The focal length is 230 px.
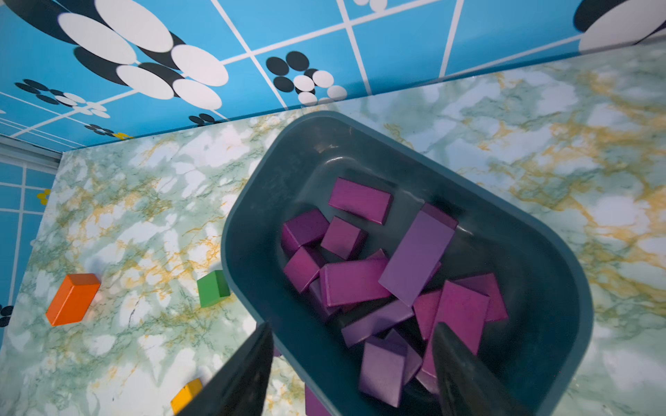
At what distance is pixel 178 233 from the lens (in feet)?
1.014

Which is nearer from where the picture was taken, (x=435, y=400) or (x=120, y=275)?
(x=435, y=400)

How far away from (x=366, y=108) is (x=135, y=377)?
15.98 inches

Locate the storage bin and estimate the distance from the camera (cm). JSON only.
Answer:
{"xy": [274, 194], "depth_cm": 23.5}

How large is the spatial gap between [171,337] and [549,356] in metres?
0.361

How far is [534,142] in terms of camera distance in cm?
20.5

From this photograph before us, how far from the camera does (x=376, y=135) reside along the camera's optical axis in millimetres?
178

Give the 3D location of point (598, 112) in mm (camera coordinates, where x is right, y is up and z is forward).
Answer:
(212, 72, 195)

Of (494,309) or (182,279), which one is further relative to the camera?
(182,279)

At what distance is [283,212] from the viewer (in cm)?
25.4

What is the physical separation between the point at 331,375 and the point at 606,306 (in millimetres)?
203

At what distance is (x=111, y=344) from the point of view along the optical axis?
0.998 feet

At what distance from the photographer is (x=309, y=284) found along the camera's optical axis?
8.18 inches

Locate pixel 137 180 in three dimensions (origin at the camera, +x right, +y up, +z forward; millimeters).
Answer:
(-324, 33, 359)

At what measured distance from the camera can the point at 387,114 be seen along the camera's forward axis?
0.251 meters

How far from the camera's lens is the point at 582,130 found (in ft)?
0.642

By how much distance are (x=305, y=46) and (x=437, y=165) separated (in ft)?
0.577

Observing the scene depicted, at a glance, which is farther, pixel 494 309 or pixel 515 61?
pixel 515 61
